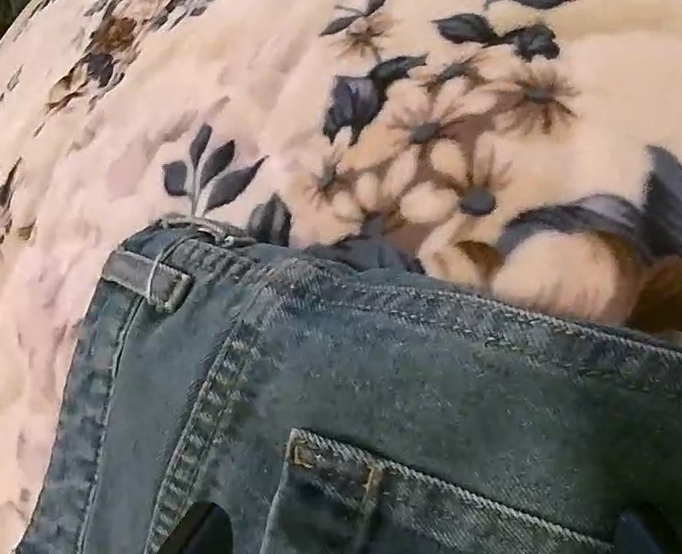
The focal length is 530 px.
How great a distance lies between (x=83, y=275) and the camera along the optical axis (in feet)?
0.923

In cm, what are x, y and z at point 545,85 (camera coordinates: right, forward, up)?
(7.5, 18.2, 7.6)

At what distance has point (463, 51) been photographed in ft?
0.676

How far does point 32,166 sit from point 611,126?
1.360ft

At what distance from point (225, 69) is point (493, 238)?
195 millimetres

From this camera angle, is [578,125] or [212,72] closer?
[578,125]

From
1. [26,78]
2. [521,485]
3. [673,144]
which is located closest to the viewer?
[521,485]

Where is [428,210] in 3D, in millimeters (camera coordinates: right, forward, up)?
(31, 185, 24)

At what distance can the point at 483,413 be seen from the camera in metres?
0.120

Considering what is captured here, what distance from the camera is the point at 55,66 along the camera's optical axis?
17.79 inches

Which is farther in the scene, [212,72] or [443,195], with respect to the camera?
[212,72]

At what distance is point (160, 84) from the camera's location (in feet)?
1.028

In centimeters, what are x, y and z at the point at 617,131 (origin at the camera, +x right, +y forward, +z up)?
(9.4, 16.2, 5.4)

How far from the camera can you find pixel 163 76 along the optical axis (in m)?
0.316

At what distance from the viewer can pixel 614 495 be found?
9.7 centimetres

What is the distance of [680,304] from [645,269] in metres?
0.016

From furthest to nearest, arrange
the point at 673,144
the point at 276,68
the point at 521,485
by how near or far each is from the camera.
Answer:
the point at 276,68 > the point at 673,144 > the point at 521,485

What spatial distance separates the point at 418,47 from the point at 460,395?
0.163 meters

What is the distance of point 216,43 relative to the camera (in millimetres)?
299

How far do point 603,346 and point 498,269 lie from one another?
0.058m

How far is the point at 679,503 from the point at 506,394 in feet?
0.161

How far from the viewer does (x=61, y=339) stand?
0.899 ft
